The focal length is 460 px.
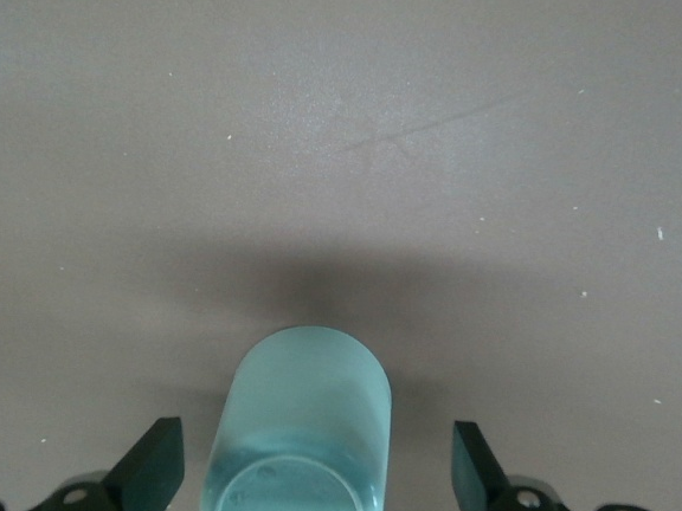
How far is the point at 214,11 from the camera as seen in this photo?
0.200 meters

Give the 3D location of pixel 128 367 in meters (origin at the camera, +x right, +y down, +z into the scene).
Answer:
(-0.102, 0.054, 0.220)

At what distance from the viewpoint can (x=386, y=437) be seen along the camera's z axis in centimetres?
18.3

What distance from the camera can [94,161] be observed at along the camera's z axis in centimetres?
21.0

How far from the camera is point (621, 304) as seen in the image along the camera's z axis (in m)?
0.206

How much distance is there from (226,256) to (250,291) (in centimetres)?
2.0

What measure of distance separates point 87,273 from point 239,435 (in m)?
0.124

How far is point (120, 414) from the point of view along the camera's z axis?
22.3 centimetres

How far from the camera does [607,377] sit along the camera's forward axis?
210 mm

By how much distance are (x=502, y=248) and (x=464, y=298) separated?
0.028m

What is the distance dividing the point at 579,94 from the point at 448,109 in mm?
57

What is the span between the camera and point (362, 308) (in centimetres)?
21.2

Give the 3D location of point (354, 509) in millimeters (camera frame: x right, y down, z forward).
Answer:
(4, 75, 132)

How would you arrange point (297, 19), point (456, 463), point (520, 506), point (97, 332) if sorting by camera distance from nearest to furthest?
1. point (520, 506)
2. point (456, 463)
3. point (297, 19)
4. point (97, 332)

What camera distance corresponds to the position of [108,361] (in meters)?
0.221

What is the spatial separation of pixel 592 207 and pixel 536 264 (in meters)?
0.035

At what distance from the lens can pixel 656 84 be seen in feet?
0.637

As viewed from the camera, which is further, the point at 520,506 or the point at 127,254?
the point at 127,254

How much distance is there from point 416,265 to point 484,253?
0.031 m

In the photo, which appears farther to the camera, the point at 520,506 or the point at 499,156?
the point at 499,156

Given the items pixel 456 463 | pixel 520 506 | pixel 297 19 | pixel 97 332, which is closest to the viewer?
pixel 520 506

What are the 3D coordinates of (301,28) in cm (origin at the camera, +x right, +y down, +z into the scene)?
(-1.7, -9.8, 19.9)

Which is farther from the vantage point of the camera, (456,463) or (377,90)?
(377,90)
